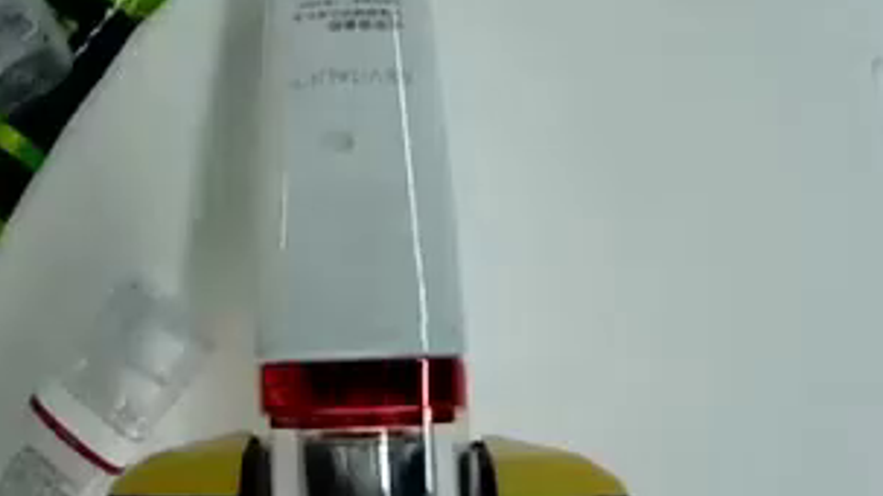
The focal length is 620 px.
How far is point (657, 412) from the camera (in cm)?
17.7
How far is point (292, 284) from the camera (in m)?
0.109
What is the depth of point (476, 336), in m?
0.169
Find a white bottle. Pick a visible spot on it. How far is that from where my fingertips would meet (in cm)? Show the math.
Where the fingertips would meet: pixel (428, 422), depth ≈ 12.8 cm
White bottle: pixel (354, 129), depth ≈ 12.0 cm
Forward = object depth − fingertip depth = 12.0 − 12.8 = -0.8 cm
Right of the fingertips ≈ -1.6 cm
Down from the fingertips ≈ -6.3 cm
Total distance = √(forward² + right² + down²) = √((-0.8)² + (-1.6)² + (-6.3)²) = 6.5 cm
